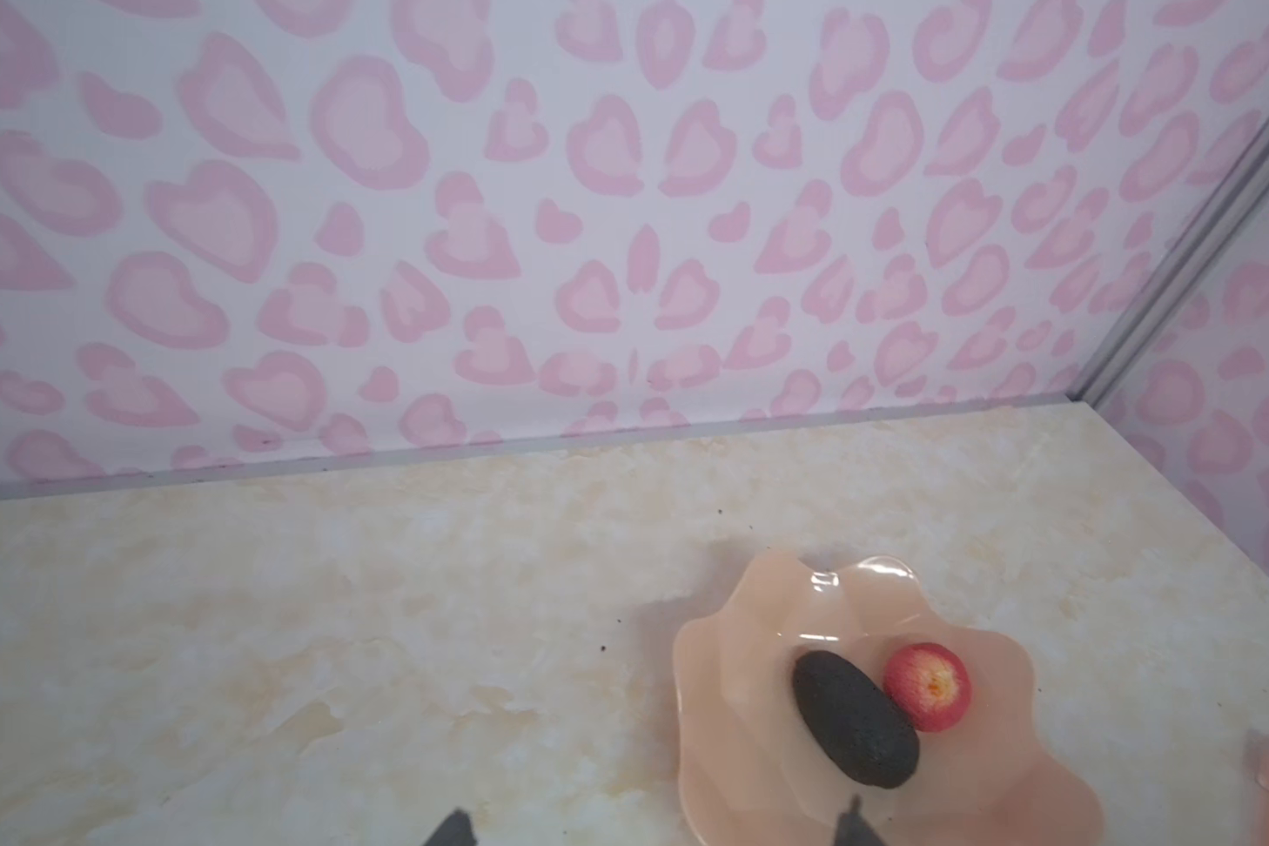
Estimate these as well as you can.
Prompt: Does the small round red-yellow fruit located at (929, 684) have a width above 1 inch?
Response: yes

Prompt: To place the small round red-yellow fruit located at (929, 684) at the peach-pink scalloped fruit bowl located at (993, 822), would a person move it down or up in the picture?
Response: down

